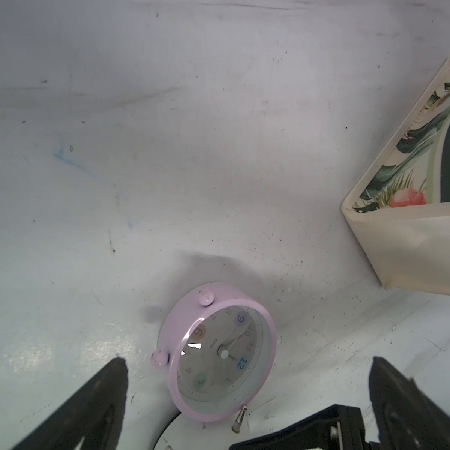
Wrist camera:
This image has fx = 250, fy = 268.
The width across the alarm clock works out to nine centimetres.
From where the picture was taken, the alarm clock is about nineteen centimetres away.
